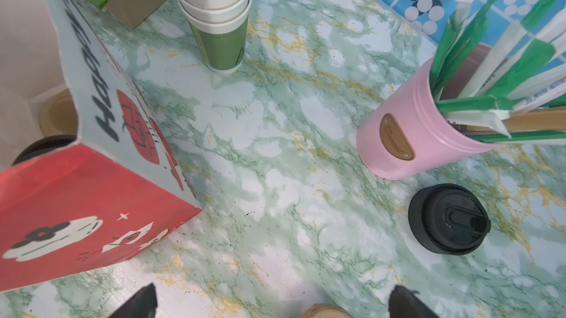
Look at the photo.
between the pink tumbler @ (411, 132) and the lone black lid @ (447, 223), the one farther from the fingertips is the lone black lid.
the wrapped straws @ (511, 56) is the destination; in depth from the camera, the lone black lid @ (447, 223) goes closer
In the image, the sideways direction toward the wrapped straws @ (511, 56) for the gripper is right.
